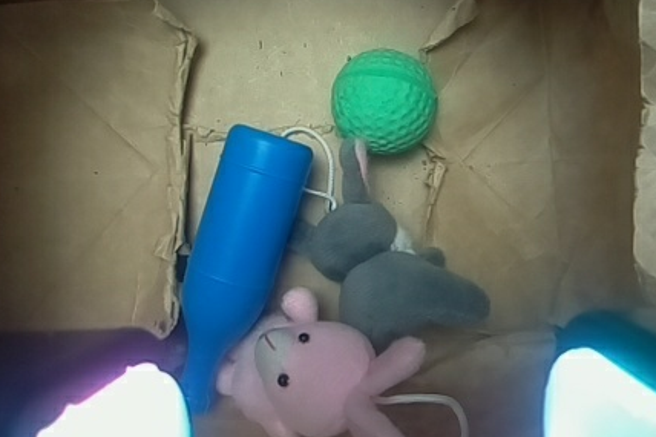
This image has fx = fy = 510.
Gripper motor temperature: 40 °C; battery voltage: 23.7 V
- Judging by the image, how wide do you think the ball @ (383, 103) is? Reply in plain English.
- The physical width of the ball @ (383, 103) comes out to 41 millimeters.
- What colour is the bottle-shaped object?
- Blue
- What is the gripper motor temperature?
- 40 °C
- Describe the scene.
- A few toys lie together on creased brown paper or cardboard: a bottle-shaped object, a textured ball and two plush animals. Two gripper fingers with bright glare on them show at the lower corners.
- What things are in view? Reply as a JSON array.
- ["blue bottle-shaped object", "green textured ball", "grey plush animal", "pink plush animal", "white cord", "brown paper or cardboard"]
